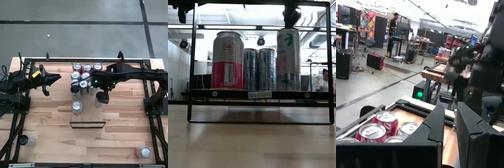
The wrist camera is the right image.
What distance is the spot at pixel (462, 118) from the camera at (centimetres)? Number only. 8.2
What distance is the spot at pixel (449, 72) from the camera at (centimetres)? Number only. 34.0
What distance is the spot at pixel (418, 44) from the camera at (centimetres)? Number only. 561.0
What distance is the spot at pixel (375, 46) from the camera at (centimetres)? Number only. 577.9
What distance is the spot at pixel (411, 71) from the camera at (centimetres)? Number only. 514.3
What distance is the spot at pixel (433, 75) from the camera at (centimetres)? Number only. 180.7
